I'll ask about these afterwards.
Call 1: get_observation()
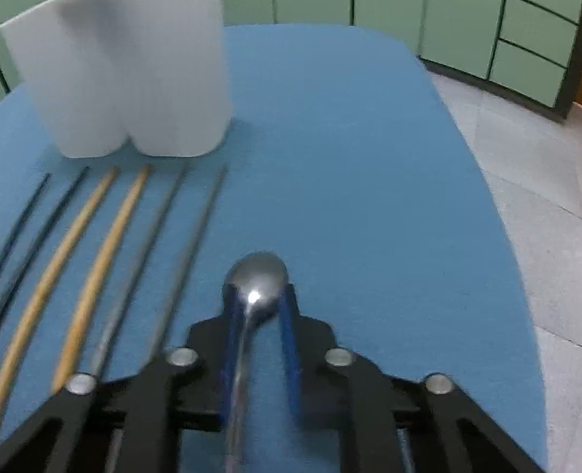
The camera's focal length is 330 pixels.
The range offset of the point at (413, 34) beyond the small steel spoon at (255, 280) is 1156 mm.
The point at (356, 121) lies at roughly 220 mm from the camera.
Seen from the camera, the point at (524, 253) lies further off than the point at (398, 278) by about 606 mm.
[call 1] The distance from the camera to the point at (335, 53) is 301 mm.
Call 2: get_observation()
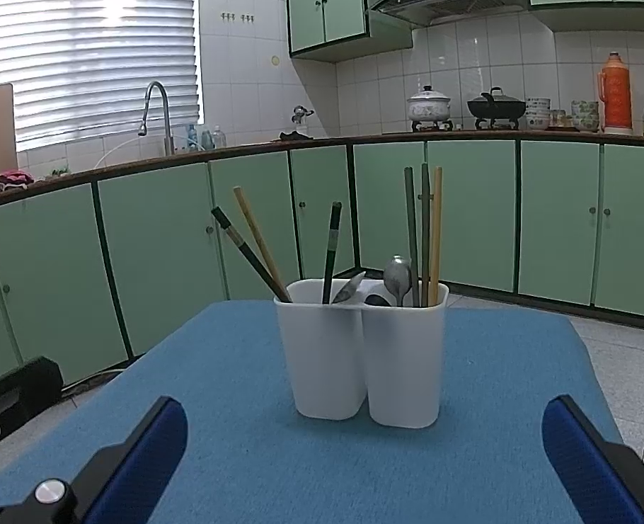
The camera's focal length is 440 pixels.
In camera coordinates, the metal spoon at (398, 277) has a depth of 400 mm.
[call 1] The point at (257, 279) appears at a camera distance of 131 mm.
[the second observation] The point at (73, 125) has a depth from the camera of 1723 mm.
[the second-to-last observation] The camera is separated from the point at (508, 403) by 103 mm.
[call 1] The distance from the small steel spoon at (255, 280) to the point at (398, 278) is 65 mm.
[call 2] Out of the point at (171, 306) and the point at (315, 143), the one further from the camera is the point at (315, 143).
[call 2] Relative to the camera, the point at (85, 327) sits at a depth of 1422 mm.
